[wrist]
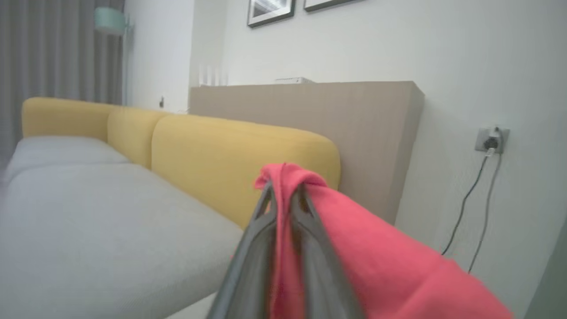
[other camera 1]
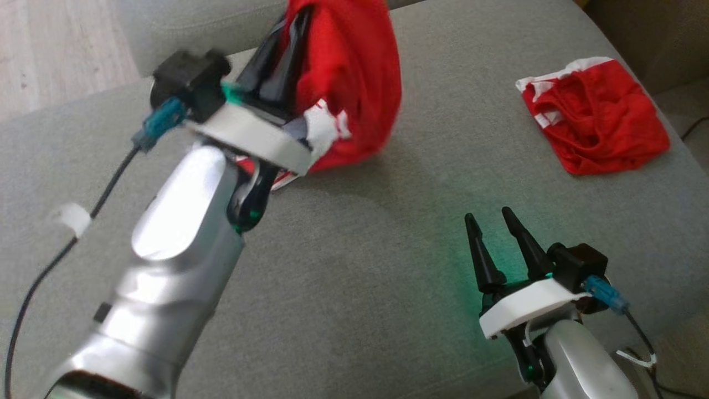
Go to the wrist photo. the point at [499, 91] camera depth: 0.720 m
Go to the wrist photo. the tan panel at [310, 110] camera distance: 0.947 m
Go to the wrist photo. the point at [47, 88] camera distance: 2.303 m
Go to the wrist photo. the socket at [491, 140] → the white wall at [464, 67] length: 0.290 m
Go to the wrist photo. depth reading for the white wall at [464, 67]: 0.779 m
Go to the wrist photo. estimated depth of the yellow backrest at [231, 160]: 0.834 m
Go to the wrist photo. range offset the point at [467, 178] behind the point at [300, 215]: 0.713 m
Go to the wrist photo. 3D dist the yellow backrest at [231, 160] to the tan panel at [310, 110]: 0.406 m
